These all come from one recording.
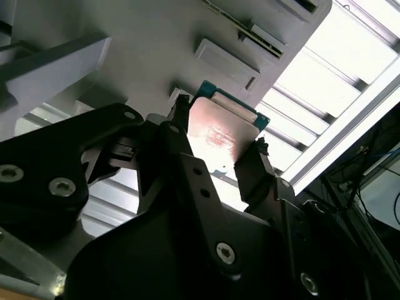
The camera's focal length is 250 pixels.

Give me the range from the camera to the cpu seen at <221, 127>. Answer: 14.3 cm or so.
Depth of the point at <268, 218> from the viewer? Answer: The point at <268, 218> sits about 9.8 cm away.
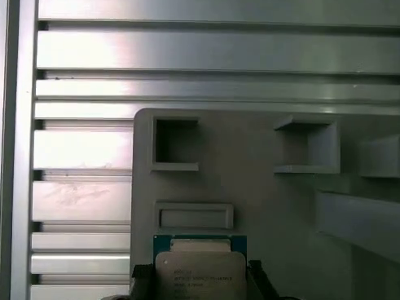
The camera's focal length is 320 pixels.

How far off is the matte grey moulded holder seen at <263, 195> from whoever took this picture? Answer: 25.1 cm, roughly.
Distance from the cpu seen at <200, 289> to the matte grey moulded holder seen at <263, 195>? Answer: Just about 11.6 cm.
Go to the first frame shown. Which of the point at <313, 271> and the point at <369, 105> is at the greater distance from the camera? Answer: My answer is the point at <369, 105>.
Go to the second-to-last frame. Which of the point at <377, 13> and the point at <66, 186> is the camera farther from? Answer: The point at <377, 13> is farther.
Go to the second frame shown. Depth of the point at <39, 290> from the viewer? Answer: Somewhere near 23.9 cm.
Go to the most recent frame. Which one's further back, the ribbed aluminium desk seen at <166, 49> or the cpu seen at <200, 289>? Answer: Looks like the ribbed aluminium desk.
